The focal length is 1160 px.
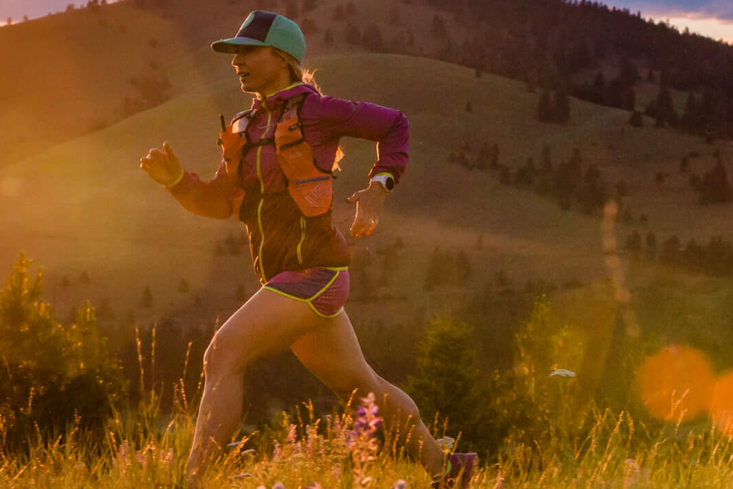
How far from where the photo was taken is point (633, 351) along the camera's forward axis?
77.2 feet

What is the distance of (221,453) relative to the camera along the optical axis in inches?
200

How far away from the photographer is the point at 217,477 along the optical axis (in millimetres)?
4769

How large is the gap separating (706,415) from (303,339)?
17.7 metres

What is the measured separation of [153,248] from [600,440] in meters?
32.0

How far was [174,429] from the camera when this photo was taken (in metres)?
5.90

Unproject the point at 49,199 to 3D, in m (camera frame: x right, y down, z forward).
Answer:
(-14.61, -2.05, 52.38)

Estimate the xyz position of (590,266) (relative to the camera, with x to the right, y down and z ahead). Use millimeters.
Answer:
(7775, 767, 41164)

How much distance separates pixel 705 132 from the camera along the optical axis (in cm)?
6800

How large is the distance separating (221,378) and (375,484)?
0.81 metres

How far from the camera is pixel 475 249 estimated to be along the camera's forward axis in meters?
44.4

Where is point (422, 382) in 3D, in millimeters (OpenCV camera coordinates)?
(654, 1654, 13968)

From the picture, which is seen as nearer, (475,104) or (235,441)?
(235,441)

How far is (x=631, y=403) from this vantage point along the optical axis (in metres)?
18.9

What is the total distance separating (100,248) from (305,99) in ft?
127

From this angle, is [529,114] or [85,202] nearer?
[85,202]

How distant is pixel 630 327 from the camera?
29.4 m

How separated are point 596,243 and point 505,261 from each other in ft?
22.3

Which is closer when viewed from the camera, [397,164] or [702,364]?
[397,164]

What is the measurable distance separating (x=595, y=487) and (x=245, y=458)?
1941 millimetres

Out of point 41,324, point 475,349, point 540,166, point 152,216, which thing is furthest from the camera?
point 540,166

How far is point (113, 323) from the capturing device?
28.7 meters

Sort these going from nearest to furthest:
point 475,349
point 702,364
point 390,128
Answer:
point 390,128 < point 475,349 < point 702,364
